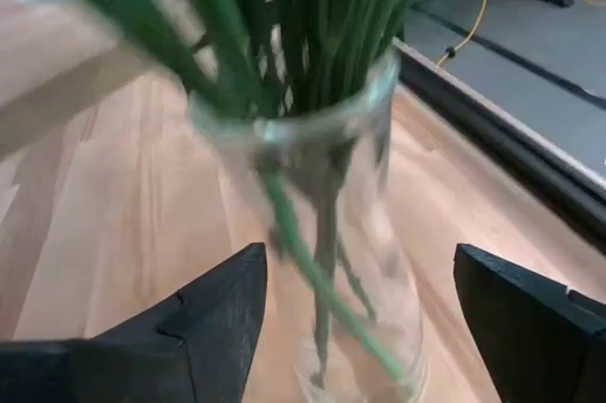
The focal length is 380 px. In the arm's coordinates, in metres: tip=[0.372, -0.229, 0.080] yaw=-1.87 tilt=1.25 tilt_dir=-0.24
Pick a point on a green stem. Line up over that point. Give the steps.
Green stem: pixel (372, 346)
Spot straight below the gripper: (387, 380)
Error right in the image ≈ -0.004 m
Error up in the image ≈ 0.011 m
Image right, in the arm's axes = (cos(yaw), sin(yaw)) = (cos(-1.87), sin(-1.87)) = (-0.295, -0.956)
Image up, in the arm's axes = (-sin(yaw), cos(yaw)) = (0.956, -0.295)
Move = error right * image right + error up * image up = -0.004 * (-0.295, -0.956) + 0.011 * (0.956, -0.295) = (0.012, 0.001) m
Target = tip + move = (0.372, -0.229) + (0.012, 0.001) = (0.384, -0.228) m
Length of the move = sqrt(0.012^2 + 0.001^2) = 0.012 m
Lined up already (within 0.02 m)? 0.012 < 0.02, so yes
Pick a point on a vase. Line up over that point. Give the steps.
Vase: pixel (306, 162)
Spot straight below the gripper: (387, 380)
Error right in the image ≈ -0.011 m
Error up in the image ≈ 0.004 m
Image right, in the arm's axes = (cos(yaw), sin(yaw)) = (cos(-1.87), sin(-1.87)) = (-0.295, -0.956)
Image up, in the arm's axes = (-sin(yaw), cos(yaw)) = (0.956, -0.295)
Move = error right * image right + error up * image up = -0.011 * (-0.295, -0.956) + 0.004 * (0.956, -0.295) = (0.007, 0.009) m
Target = tip + move = (0.372, -0.229) + (0.007, 0.009) = (0.379, -0.220) m
Length of the move = sqrt(0.007^2 + 0.009^2) = 0.011 m
Lined up already (within 0.02 m)? 0.011 < 0.02, so yes
